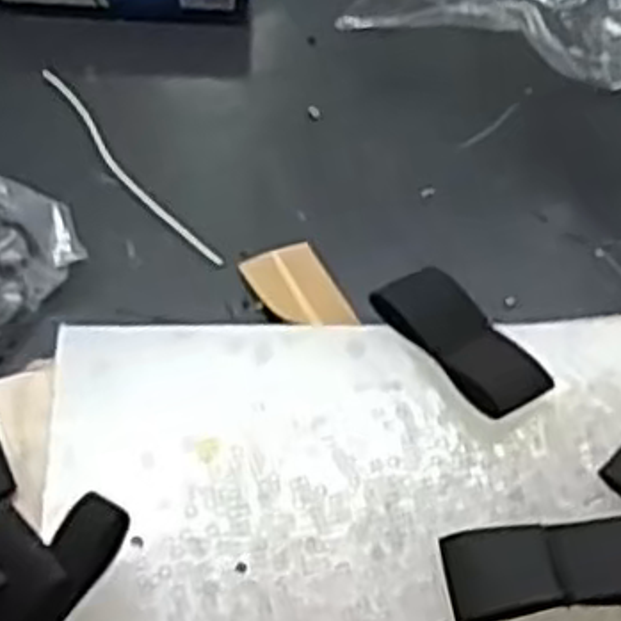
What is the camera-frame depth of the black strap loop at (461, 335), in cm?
37.2
